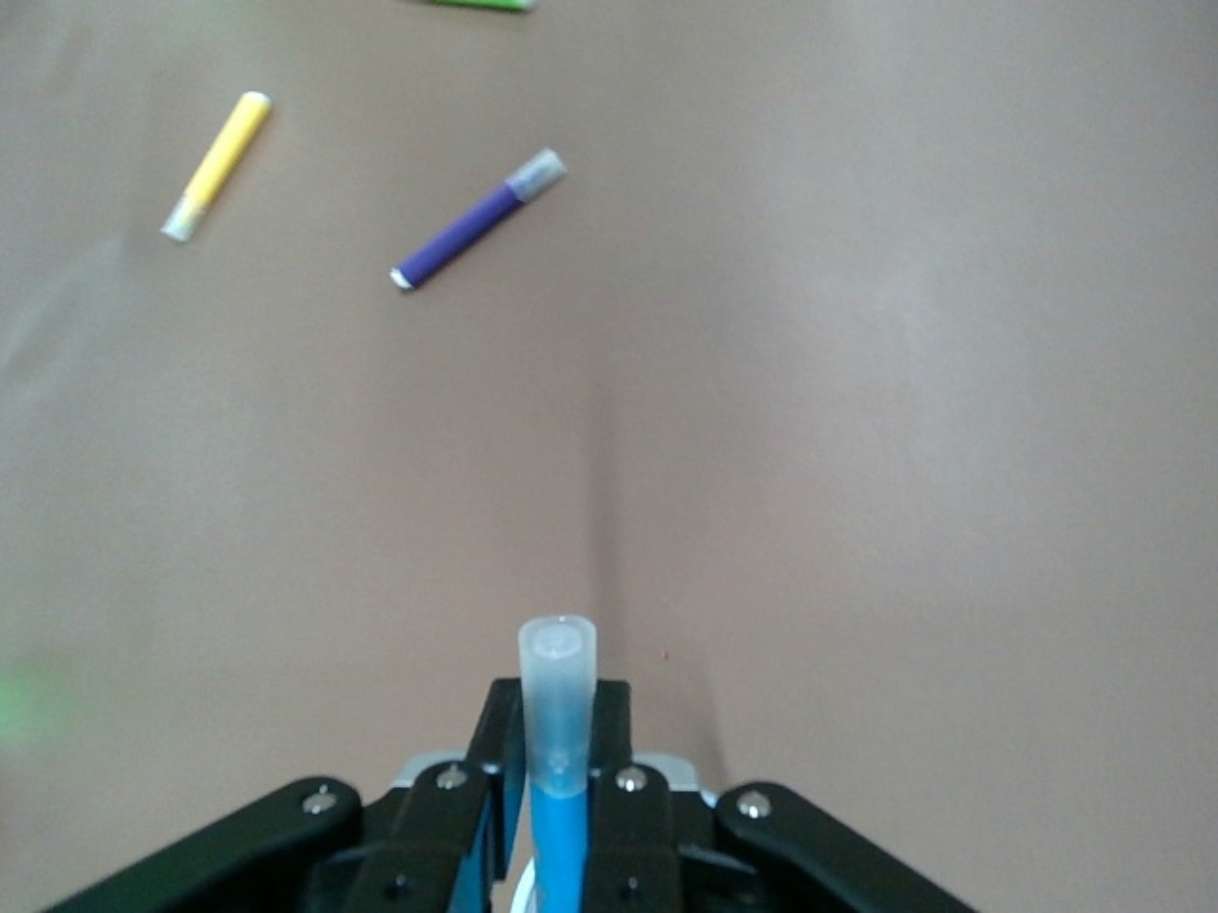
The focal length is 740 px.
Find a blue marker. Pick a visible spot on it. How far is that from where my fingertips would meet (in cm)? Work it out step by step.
Where the fingertips would meet: pixel (565, 727), depth ≈ 16.4 cm
Blue marker: pixel (543, 170), depth ≈ 47.1 cm
Ahead = object depth - fingertip depth = 47.1 - 16.4 = 30.7 cm
Right of the fingertips ≈ -3.4 cm
Down from the fingertips ≈ -24.5 cm
Total distance = √(ahead² + right² + down²) = √(30.7² + (-3.4)² + (-24.5)²) = 39.4 cm
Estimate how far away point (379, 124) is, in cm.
54.0
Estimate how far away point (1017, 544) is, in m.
0.336
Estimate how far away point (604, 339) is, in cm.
43.3
